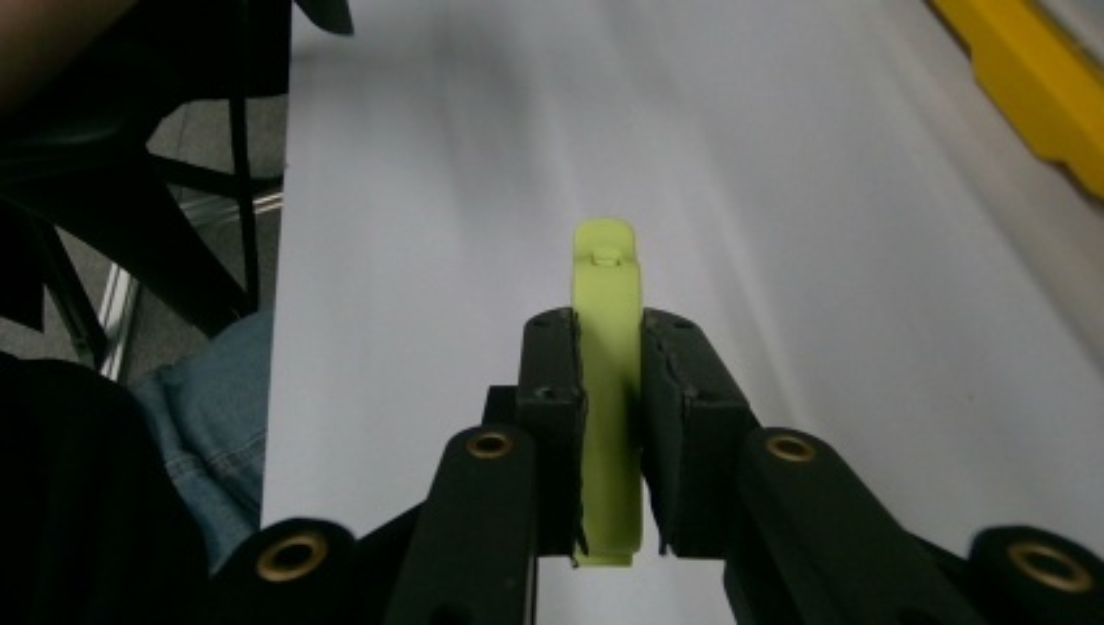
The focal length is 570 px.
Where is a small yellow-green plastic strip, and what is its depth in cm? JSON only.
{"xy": [607, 269], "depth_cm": 9.5}
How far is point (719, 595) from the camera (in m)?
0.171
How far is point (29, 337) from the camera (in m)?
1.131
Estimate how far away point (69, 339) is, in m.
1.107
